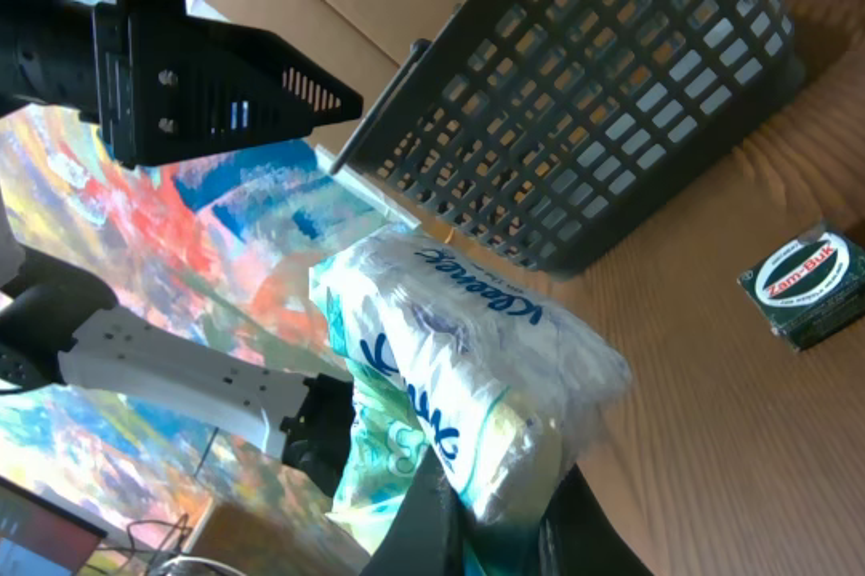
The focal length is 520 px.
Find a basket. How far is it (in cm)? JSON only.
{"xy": [583, 111], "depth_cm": 46.6}
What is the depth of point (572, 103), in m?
0.46
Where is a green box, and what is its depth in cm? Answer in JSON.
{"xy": [817, 288], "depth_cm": 29.2}
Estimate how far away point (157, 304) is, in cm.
114.7
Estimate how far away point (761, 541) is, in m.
0.26
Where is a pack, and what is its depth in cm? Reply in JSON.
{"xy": [454, 376], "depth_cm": 6.7}
